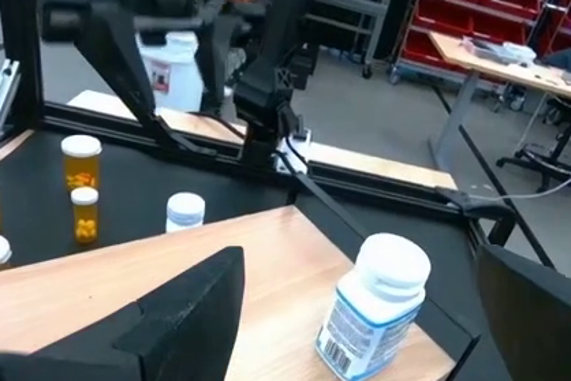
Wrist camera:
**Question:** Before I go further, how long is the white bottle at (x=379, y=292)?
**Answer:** 9.1 centimetres

